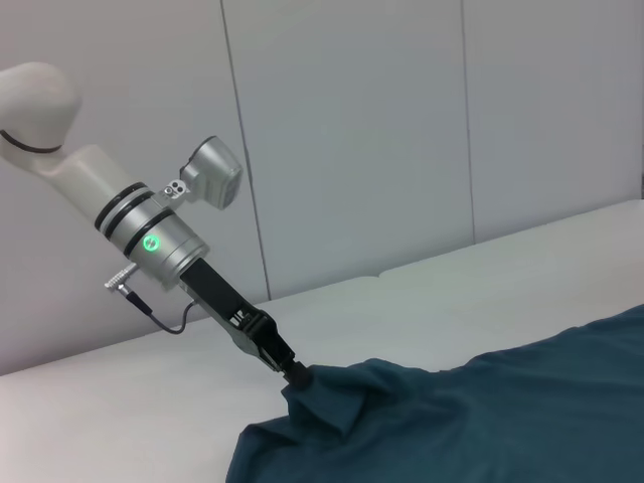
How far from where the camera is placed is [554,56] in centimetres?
105.0

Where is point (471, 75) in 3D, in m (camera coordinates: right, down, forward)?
(0.233, -0.272, 0.996)

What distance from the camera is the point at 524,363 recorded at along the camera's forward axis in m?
0.631

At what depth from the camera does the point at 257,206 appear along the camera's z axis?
0.902 m

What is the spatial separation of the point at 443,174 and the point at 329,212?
8.46 inches

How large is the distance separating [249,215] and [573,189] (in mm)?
636

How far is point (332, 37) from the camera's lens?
88.9 cm

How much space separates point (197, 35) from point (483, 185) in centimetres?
53.9

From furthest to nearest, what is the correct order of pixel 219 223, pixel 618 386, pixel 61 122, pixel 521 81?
pixel 521 81, pixel 219 223, pixel 618 386, pixel 61 122

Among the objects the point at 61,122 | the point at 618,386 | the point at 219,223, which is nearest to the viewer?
the point at 61,122

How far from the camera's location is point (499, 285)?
2.869 feet

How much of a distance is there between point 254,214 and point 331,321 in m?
0.204

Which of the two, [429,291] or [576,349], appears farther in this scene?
[429,291]

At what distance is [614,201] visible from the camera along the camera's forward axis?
1.216m

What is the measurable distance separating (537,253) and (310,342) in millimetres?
442

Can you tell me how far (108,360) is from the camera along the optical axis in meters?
0.788

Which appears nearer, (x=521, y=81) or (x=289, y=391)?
(x=289, y=391)

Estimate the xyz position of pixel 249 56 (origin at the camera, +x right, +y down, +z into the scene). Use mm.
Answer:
(-109, -259, 851)

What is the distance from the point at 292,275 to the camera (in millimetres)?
952

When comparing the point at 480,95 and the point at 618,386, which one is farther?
the point at 480,95

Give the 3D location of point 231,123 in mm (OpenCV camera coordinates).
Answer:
(-135, -170, 863)

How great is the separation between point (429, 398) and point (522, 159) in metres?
0.642

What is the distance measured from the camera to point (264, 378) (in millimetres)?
686
